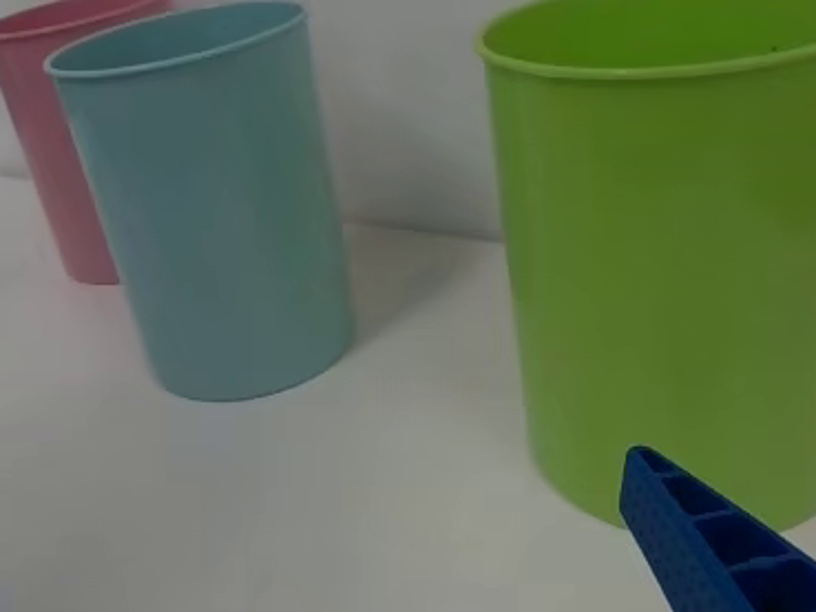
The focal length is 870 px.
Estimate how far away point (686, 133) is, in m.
0.29
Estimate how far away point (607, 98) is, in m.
0.30
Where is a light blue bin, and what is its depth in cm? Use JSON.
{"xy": [208, 173], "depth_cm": 46.9}
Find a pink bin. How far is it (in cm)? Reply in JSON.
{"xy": [18, 49], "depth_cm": 64.0}
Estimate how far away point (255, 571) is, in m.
0.42
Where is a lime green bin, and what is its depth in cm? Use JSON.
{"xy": [671, 197], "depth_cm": 30.7}
